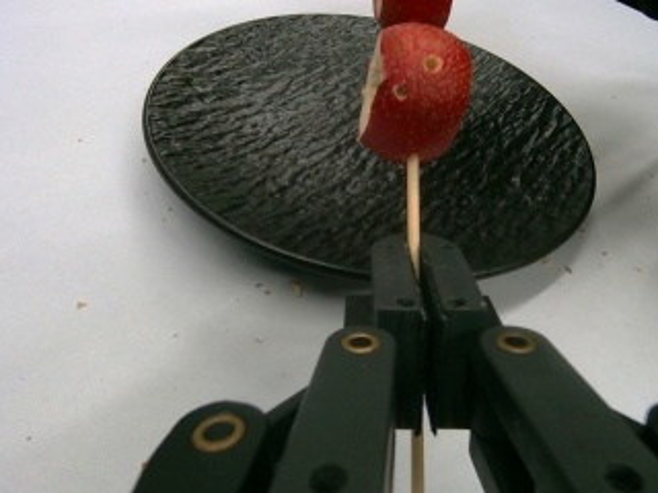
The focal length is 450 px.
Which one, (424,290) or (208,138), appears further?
(208,138)

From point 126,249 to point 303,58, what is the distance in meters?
0.148

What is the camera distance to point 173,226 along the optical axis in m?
0.180

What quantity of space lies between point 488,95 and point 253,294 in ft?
0.576

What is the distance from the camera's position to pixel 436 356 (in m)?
0.078

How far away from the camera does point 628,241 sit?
0.649ft

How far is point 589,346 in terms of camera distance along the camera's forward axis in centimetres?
15.8

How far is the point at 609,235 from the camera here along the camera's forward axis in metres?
0.199

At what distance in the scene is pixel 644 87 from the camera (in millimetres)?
311

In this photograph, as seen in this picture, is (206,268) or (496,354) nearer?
(496,354)

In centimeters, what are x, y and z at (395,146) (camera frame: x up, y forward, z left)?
(2.4, 10.8, -1.6)

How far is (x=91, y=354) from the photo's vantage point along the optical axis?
14.3cm

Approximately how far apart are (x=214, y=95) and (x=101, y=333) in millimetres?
123

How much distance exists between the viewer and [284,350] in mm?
148

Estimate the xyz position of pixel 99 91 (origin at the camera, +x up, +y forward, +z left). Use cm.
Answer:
(8.0, 23.8, 11.8)

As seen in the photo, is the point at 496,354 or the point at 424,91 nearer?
the point at 496,354

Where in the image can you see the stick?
(410,206)

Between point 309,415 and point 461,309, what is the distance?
0.033 meters
